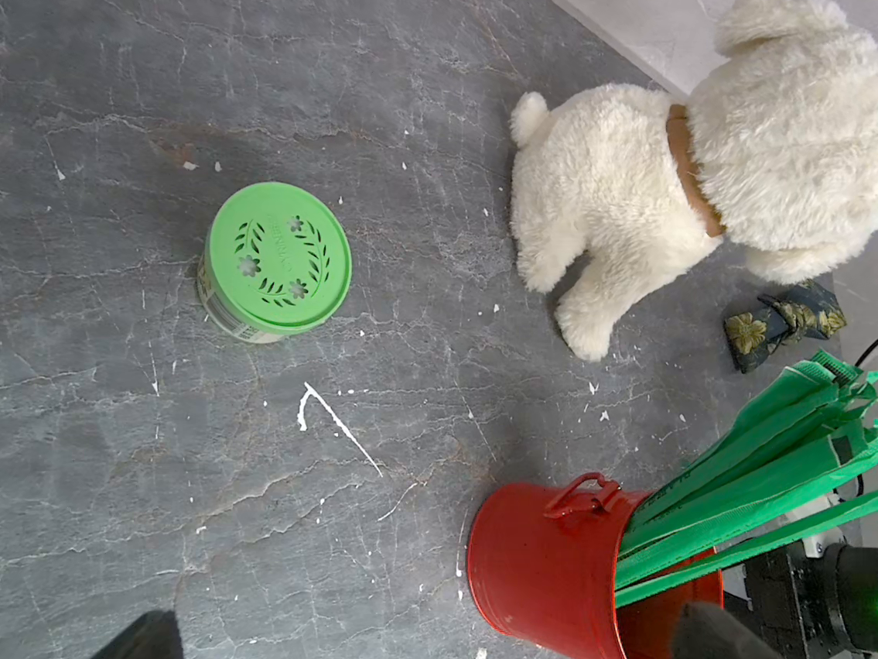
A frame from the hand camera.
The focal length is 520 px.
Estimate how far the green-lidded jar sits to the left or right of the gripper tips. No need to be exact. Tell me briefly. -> 7 centimeters left to line up with the green-lidded jar.
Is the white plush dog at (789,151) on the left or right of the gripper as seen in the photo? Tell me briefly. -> Right, I think.
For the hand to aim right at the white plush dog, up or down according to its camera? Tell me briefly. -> Shift up.
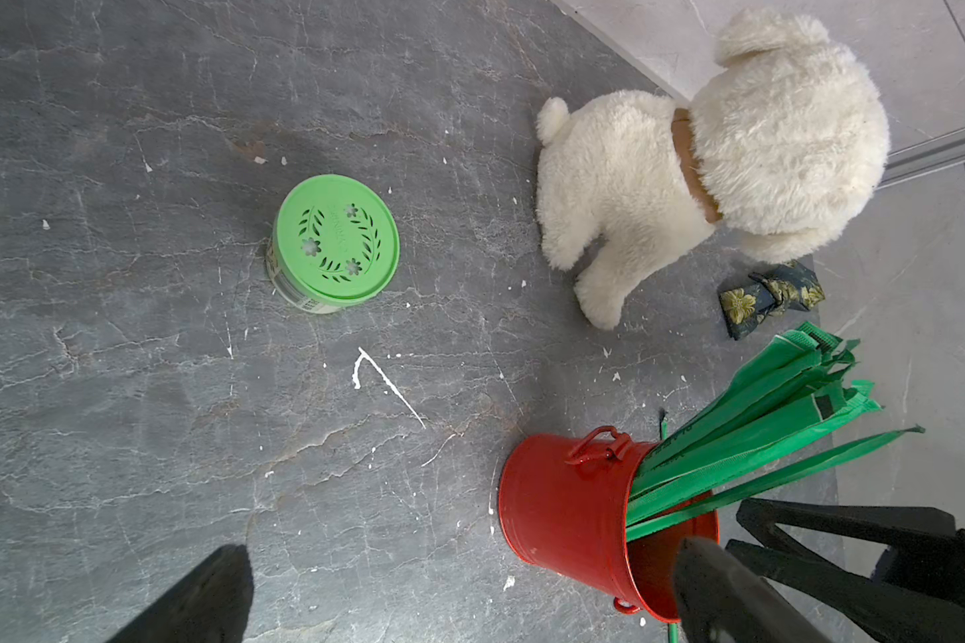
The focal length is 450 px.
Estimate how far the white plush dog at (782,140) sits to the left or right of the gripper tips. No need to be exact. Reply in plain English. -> 20 centimeters right to line up with the white plush dog.
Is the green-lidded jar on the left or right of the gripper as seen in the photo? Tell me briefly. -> Left, I think.
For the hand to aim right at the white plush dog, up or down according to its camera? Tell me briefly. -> Shift up.
